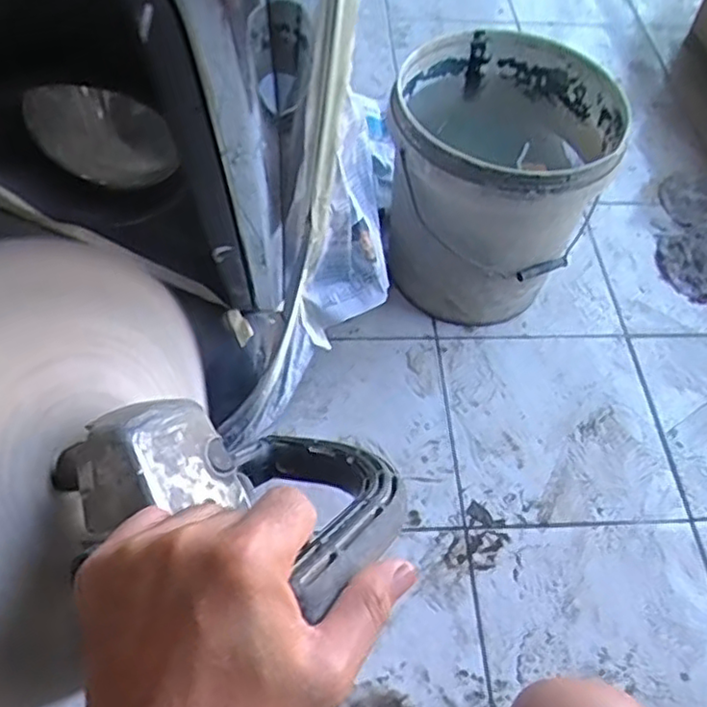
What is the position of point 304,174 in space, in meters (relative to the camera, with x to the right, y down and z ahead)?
(-0.042, -0.154, 0.584)

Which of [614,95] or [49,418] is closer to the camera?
[49,418]

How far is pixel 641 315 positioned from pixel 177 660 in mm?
966

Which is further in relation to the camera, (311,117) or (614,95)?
(614,95)

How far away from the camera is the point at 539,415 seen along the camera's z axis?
3.073ft

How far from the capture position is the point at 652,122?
4.066 ft

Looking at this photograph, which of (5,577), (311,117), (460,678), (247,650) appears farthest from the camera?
(460,678)

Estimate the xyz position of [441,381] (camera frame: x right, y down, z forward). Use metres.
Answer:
(0.125, 0.040, 0.964)

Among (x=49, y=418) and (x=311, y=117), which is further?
(x=311, y=117)

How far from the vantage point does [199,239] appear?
1.342ft

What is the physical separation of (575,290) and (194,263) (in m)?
0.765

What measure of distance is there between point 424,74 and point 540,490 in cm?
56.6

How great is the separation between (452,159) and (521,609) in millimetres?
529

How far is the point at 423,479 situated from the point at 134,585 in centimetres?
64.9

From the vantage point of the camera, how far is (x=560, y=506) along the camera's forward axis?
0.866 metres

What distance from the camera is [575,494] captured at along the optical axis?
87.9 centimetres

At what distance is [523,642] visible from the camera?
775 millimetres

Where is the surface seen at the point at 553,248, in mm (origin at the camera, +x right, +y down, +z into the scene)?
(262, -137, 885)

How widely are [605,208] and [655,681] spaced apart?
2.428ft

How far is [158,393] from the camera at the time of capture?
0.434 metres

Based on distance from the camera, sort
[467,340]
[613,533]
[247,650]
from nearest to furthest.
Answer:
1. [247,650]
2. [613,533]
3. [467,340]

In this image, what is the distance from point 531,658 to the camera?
76.7cm

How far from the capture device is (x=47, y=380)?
36.5cm
